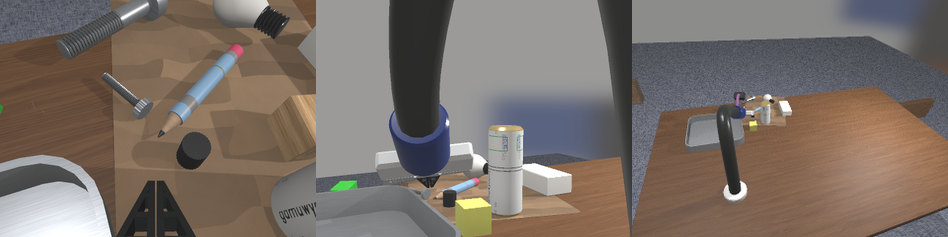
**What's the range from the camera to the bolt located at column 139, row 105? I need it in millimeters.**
183 millimeters

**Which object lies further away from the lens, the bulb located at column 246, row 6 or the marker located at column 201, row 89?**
the bulb

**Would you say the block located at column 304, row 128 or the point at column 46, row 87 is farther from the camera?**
the point at column 46, row 87

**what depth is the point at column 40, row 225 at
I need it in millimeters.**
148 millimeters

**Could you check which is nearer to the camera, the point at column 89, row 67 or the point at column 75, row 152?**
the point at column 75, row 152

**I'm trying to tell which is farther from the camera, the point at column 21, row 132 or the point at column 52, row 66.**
the point at column 52, row 66

